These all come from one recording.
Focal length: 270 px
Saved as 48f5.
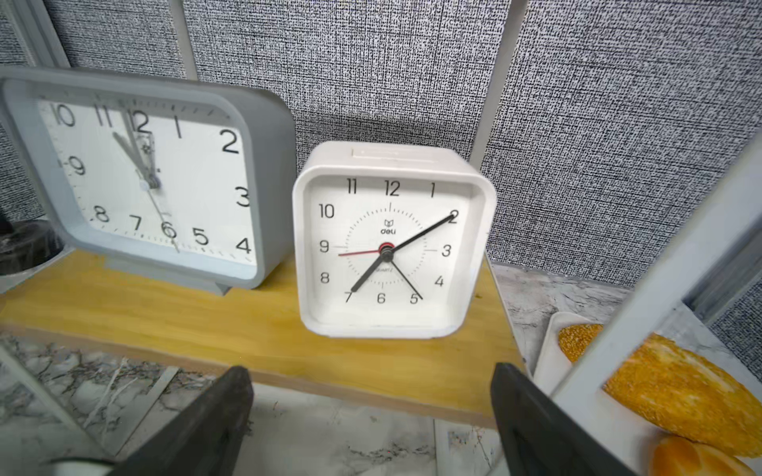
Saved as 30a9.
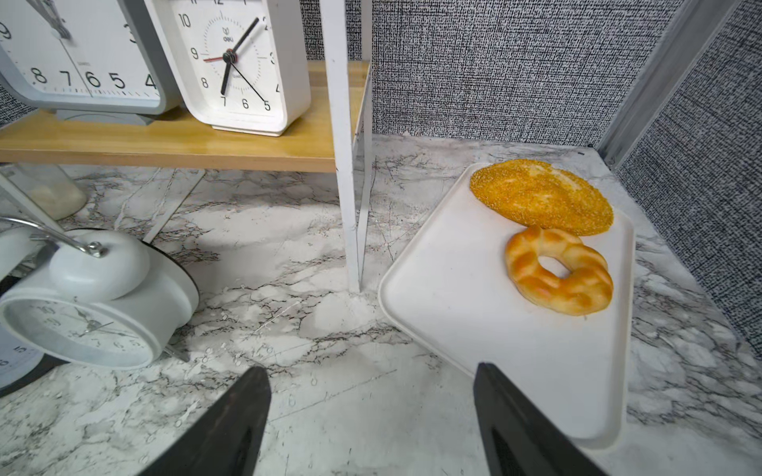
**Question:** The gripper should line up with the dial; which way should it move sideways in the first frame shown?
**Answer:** left

